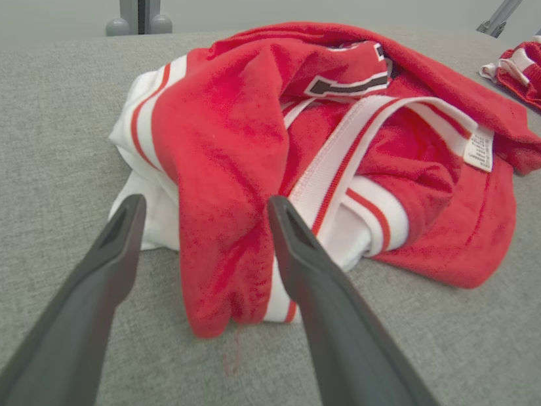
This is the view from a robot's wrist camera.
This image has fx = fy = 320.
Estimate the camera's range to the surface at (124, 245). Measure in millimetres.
Roughly 77 millimetres
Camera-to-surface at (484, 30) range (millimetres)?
Roughly 963 millimetres
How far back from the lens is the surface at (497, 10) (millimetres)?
Roughly 919 millimetres
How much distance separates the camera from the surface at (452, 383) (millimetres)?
Roughly 148 millimetres
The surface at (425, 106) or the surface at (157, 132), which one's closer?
The surface at (157, 132)
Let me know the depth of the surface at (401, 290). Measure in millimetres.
Roughly 165 millimetres
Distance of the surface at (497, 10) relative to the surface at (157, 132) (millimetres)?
Roughly 1155 millimetres
